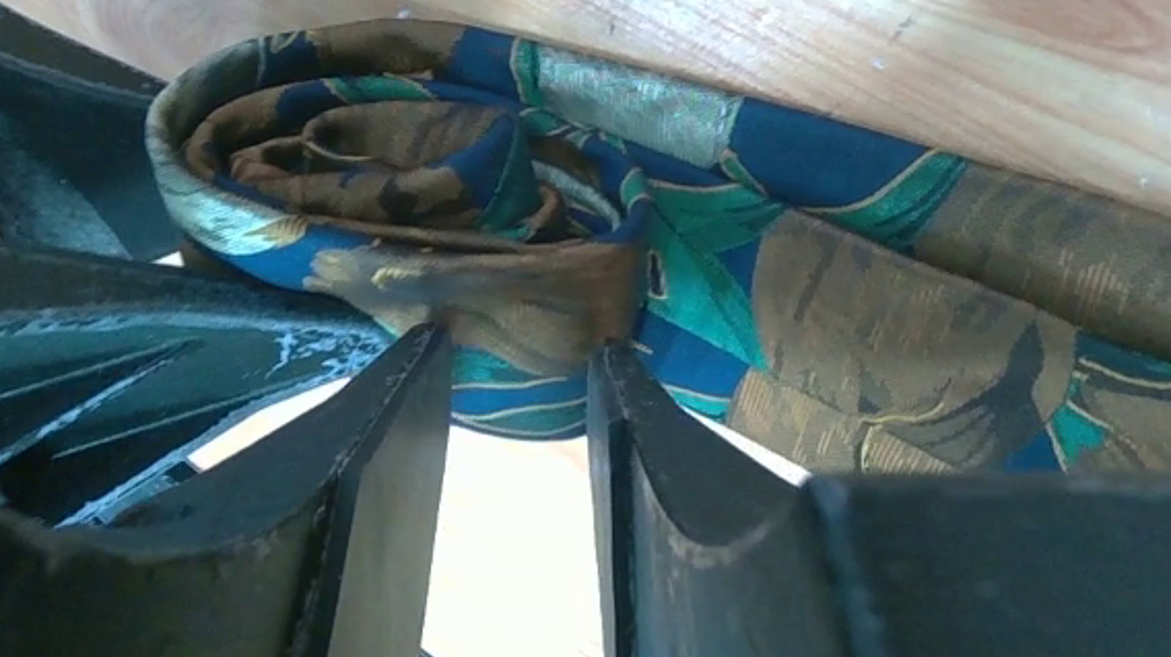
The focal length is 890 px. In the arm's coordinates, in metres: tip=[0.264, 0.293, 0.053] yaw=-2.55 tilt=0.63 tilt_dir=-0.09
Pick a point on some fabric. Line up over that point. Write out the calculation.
Fabric: pixel (908, 307)
Where the gripper would land: (514, 346)
Error right in the image ≈ 0.058 m
Error up in the image ≈ 0.011 m
Image right, in the arm's axes = (cos(yaw), sin(yaw)) = (cos(-2.55), sin(-2.55)) = (-0.830, -0.558)
Image up, in the arm's axes = (-sin(yaw), cos(yaw)) = (0.558, -0.830)
Move = error right * image right + error up * image up = 0.058 * (-0.830, -0.558) + 0.011 * (0.558, -0.830) = (-0.042, -0.041) m
Goal = tip + move = (0.264, 0.293) + (-0.042, -0.041) = (0.222, 0.252) m
Distance to move = sqrt((-0.042)^2 + (-0.041)^2) = 0.059 m
Already lined up (within 0.02 m)? 0.059 >= 0.02, so no
